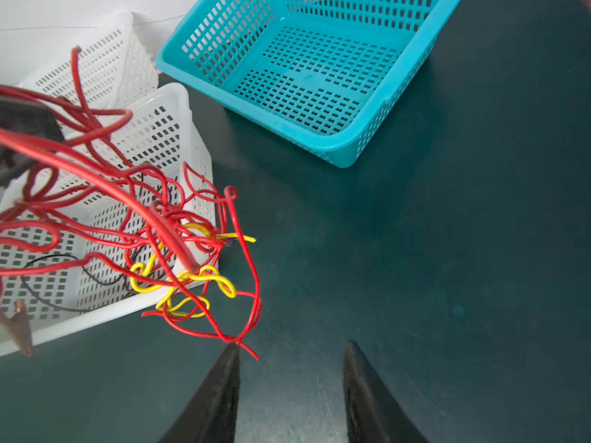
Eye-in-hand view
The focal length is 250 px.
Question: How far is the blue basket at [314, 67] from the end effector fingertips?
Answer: Estimated at 40.7 centimetres.

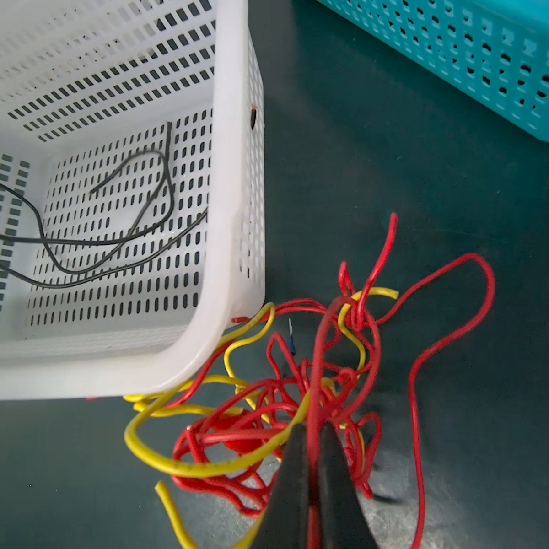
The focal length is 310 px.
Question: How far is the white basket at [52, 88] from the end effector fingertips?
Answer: Estimated at 36.5 centimetres.

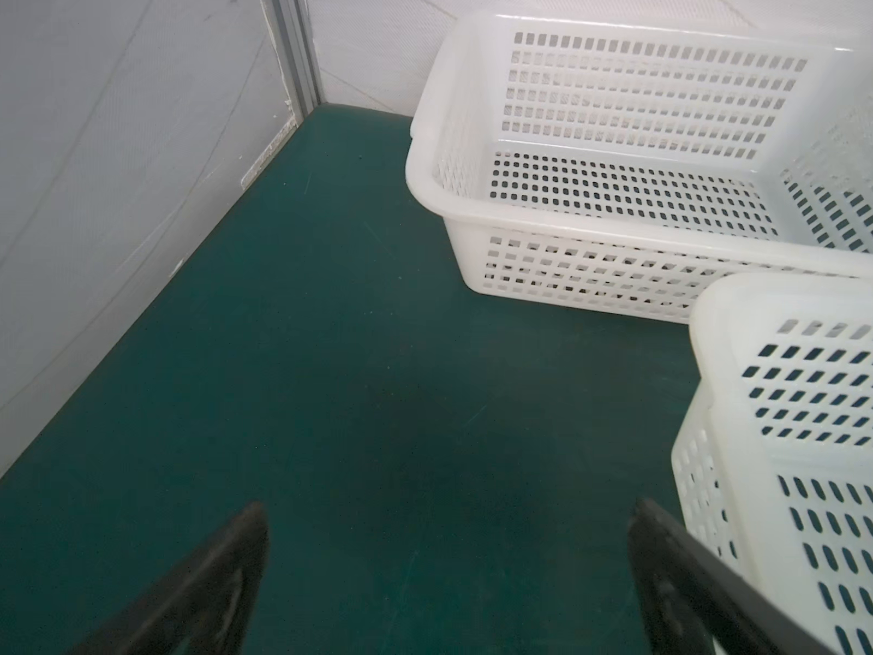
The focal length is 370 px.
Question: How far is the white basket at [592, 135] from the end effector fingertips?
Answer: Estimated at 37.8 centimetres.

